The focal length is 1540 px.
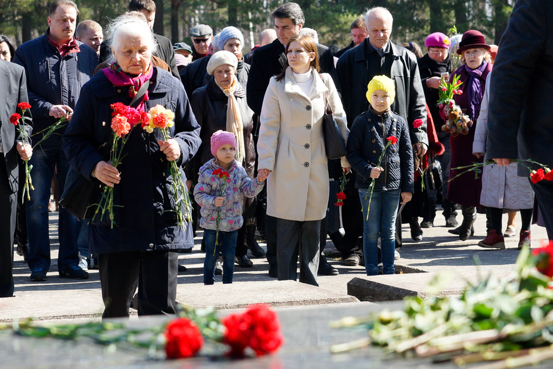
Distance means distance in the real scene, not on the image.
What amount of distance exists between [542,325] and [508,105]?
404 cm

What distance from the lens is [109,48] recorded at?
12.8m

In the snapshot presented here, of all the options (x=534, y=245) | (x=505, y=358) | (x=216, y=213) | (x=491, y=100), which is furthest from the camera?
(x=534, y=245)

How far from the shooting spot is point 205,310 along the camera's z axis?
165 inches

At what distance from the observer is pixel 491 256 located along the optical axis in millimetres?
14286

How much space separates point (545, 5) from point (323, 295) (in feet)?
9.59

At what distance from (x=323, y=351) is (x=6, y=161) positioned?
780 cm

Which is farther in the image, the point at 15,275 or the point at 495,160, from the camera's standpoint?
the point at 15,275

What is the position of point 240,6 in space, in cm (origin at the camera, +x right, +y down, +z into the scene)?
(-104, -522, 4521)

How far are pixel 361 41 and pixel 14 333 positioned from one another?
1420 centimetres

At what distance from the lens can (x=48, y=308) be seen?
10.1 metres

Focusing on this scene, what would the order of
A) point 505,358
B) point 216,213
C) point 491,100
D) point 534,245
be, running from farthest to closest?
point 534,245
point 216,213
point 491,100
point 505,358

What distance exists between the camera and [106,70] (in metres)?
8.43

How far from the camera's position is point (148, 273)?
27.7 feet

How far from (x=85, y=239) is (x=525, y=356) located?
36.3 ft

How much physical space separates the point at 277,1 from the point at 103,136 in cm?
4074

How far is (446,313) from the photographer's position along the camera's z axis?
3871 millimetres

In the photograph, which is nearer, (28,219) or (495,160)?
(495,160)

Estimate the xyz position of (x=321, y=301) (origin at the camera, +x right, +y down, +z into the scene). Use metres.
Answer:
(0.28, 0.72, 9.58)

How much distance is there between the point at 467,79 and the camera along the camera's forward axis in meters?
16.6

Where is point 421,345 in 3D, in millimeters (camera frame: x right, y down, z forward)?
(343, 380, 3649)

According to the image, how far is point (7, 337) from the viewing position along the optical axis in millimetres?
4225

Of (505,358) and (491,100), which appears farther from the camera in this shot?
(491,100)
